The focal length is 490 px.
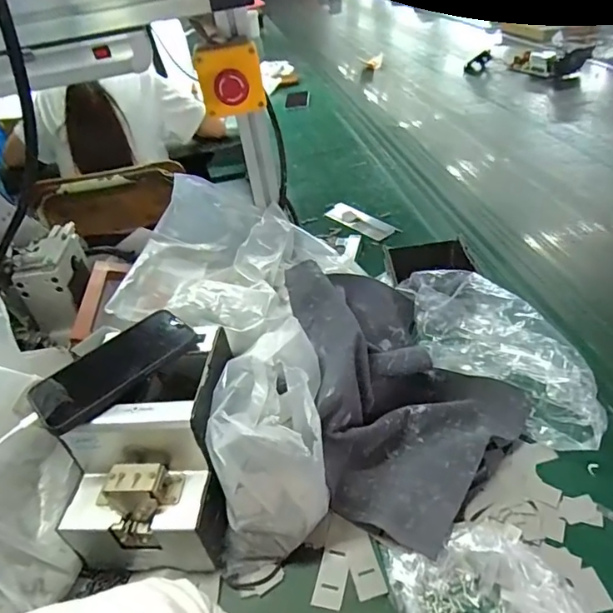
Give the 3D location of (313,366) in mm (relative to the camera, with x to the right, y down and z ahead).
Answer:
(7, 60, 489)

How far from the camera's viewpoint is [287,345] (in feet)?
1.546

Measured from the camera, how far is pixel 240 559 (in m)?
0.445

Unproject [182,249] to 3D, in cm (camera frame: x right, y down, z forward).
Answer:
(-16.8, -7.8, 67.0)

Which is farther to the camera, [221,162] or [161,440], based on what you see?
[221,162]

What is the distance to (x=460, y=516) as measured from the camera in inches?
17.77

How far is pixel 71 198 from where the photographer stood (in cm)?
111.8

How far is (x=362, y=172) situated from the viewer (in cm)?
113.8

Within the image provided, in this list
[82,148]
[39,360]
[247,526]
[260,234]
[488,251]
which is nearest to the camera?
[247,526]

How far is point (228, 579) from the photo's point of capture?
437 mm

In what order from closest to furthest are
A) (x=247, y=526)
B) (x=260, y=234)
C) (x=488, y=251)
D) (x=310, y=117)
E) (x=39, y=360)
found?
(x=247, y=526)
(x=39, y=360)
(x=260, y=234)
(x=488, y=251)
(x=310, y=117)

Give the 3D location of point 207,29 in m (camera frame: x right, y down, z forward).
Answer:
(-0.113, -0.318, 0.567)

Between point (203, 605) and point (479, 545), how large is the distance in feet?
0.732

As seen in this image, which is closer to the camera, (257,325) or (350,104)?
(257,325)

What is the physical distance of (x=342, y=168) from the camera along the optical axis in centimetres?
117.7

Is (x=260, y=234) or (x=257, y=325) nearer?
(x=257, y=325)

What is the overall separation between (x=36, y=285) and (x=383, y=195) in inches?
27.06

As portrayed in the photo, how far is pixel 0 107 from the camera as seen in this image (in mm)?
1293

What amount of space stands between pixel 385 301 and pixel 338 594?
329 mm

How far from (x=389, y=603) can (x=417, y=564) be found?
0.039m

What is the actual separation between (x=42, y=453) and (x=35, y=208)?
2.680ft

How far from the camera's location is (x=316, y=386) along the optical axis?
49.1 cm

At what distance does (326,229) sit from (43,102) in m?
0.792
